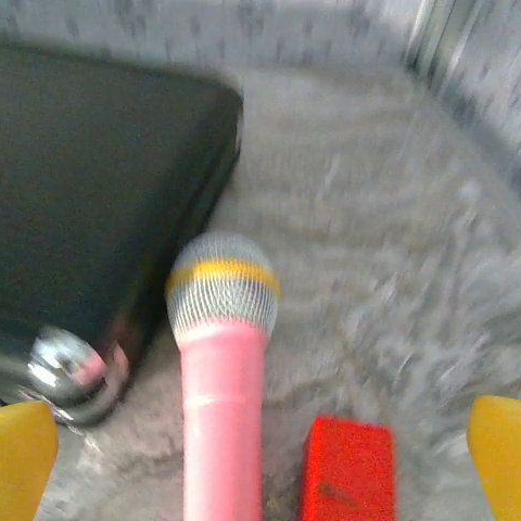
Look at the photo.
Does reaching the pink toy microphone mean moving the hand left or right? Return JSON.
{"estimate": "left"}
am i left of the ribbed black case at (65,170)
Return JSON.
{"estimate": false}
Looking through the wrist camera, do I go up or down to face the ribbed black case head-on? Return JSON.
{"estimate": "up"}
